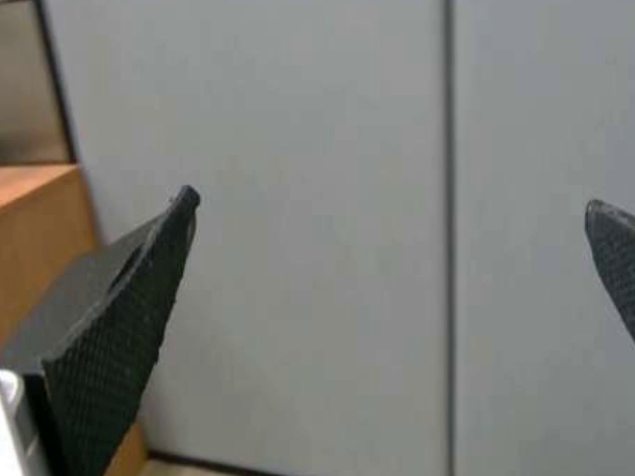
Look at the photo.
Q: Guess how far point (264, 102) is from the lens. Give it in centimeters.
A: 59.0 centimeters
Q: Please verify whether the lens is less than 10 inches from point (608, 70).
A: no
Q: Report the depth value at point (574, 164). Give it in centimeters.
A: 49.0 centimeters
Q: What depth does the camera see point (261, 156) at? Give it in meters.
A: 0.616 meters
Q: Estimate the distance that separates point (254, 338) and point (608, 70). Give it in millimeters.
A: 541 millimeters
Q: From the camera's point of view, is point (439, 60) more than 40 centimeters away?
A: yes
